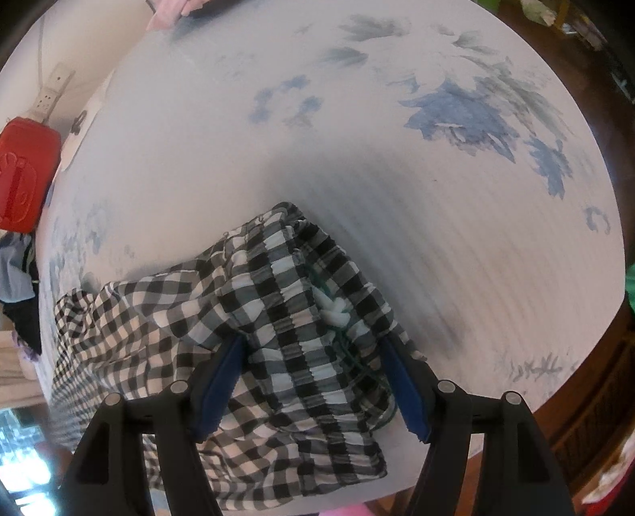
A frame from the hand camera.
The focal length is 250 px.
At what distance from the camera does the point at (236, 74) appear? Give it in inches. No need to be exact.
7 in
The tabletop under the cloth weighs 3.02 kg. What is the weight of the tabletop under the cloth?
3.02 kg
Compare the depth of the round worktop at (399, 178) and the white drawstring knot at (334, 313). Which is farther?
the round worktop
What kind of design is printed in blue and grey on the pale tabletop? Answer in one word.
Floral
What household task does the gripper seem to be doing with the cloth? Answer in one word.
Folding
How far into the scene is the point at (398, 110), counting from the camera? Give it in inches. No need to be exact.
5 in
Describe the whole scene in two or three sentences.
A two-fingered gripper with dark blue pads reaches over a bunched piece of black-and-white cloth on a pale, rounded table with blue and grey decoration. A red object sits at the left edge near a white wall with a socket. Bright light shows at the lower left, and brown flooring is visible on the right.
